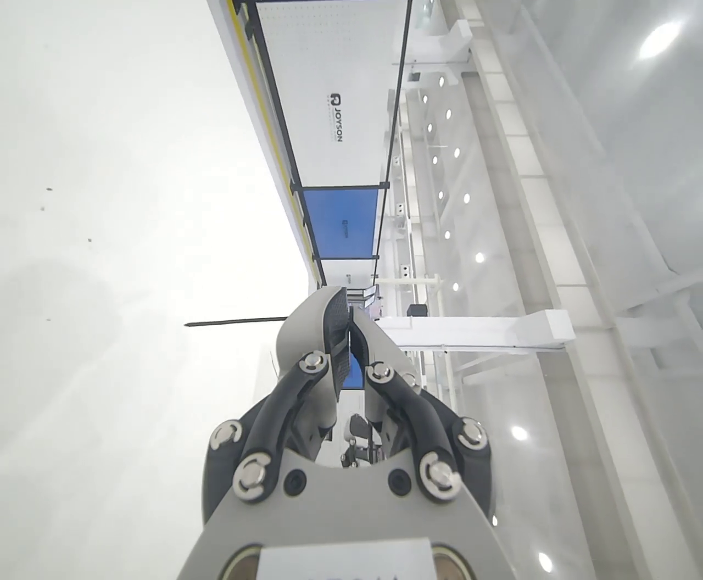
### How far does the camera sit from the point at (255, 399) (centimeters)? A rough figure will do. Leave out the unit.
41

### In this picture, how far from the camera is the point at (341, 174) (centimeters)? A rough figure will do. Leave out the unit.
249

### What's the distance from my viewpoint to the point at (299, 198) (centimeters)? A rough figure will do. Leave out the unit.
277

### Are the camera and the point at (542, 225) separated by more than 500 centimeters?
no

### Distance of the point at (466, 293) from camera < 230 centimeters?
no

